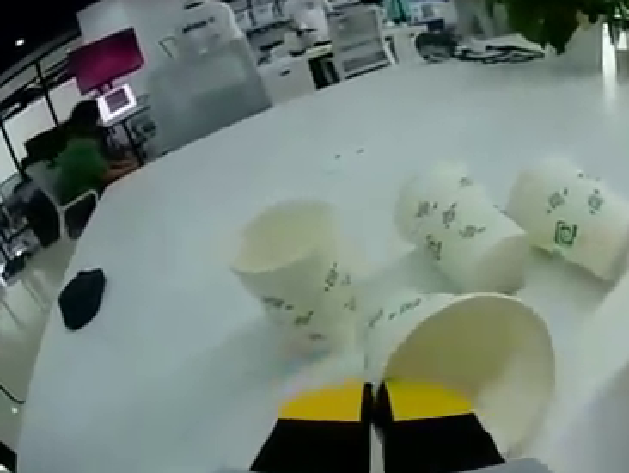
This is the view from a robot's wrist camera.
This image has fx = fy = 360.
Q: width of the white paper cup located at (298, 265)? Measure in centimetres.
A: 5.7 cm
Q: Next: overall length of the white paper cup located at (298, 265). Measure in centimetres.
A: 9.6 cm
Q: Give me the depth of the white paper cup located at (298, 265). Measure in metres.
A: 0.186 m
